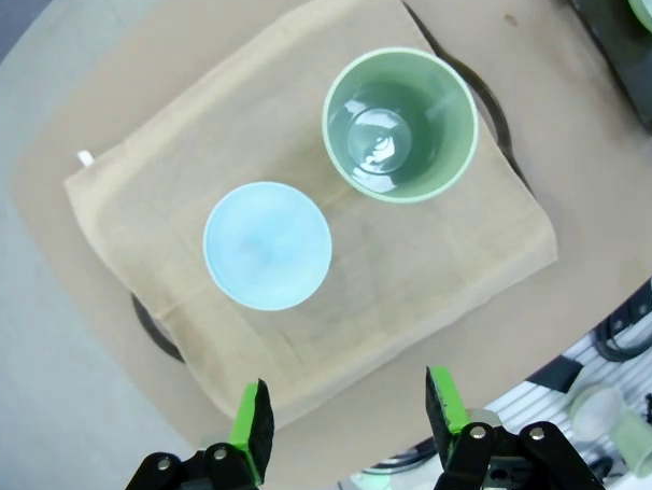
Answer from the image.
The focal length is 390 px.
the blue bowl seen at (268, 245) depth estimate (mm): 344
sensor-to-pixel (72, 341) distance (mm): 389
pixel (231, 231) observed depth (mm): 339
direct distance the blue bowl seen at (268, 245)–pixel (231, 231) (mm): 35
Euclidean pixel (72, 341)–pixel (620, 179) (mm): 707
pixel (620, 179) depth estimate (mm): 394
